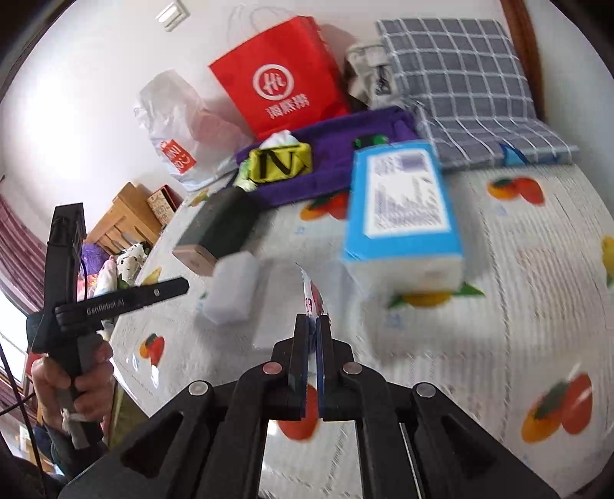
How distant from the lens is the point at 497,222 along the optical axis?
7.34 inches

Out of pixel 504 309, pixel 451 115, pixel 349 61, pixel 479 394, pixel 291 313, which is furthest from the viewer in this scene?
pixel 349 61

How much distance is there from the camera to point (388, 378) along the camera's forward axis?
0.520 ft

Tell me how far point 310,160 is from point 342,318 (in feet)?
0.896

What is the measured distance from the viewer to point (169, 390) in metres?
0.230

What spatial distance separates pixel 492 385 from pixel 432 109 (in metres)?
0.384

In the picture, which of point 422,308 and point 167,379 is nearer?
point 422,308

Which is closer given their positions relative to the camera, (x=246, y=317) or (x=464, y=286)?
(x=464, y=286)

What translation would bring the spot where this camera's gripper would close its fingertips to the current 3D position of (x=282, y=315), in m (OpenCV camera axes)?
(-0.031, 0.018, 0.105)

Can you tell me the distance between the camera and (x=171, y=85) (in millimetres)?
340

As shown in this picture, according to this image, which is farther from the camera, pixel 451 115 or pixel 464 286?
pixel 451 115

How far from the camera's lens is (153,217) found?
0.912 metres

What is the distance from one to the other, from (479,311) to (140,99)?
2.215 feet

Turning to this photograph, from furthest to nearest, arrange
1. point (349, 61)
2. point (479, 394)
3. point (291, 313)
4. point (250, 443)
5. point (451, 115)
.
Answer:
point (349, 61), point (451, 115), point (291, 313), point (479, 394), point (250, 443)

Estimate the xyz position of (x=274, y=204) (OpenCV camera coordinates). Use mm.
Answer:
(-56, -86, 345)

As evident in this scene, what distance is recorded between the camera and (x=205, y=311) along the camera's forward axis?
0.819ft

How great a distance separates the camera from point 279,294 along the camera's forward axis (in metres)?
0.253

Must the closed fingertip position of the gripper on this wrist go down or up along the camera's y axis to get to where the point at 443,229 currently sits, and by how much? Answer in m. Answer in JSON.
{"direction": "up", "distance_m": 0.059}

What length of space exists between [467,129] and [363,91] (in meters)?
0.230

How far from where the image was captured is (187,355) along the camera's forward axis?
255mm

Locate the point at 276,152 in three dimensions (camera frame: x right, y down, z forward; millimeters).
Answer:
(-60, -185, 373)

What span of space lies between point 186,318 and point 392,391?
12.23 inches

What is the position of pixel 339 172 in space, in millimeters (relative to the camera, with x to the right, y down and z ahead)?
(35, -113, 287)

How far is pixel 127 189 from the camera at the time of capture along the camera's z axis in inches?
30.63

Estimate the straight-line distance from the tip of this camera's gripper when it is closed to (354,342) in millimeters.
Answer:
74

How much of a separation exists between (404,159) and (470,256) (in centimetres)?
11.4

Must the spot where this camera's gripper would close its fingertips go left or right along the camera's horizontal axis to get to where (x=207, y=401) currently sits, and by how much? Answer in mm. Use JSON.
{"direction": "left", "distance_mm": 31}
